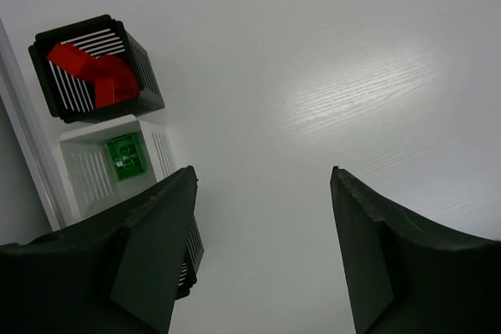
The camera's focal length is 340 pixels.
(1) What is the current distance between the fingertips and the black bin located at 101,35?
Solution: My estimate: 265 millimetres.
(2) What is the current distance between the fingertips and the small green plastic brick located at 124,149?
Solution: My estimate: 289 millimetres.
